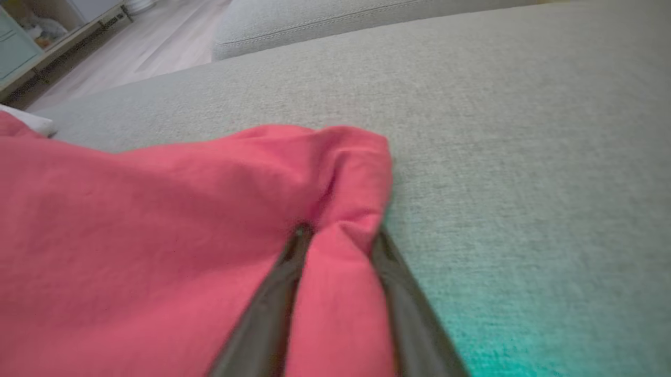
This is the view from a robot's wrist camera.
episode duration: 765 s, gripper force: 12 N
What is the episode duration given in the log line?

The episode duration is 765 s.

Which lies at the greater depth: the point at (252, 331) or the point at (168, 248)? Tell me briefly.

Farther: the point at (168, 248)

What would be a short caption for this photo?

Gripper at a fold of fabric

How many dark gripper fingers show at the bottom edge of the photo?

Two

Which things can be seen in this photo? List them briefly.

Red cloth, grey upholstered surface, gripper fingers, wooden-looking floor

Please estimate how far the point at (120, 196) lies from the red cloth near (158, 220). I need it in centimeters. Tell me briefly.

They're about 1.7 centimetres apart.

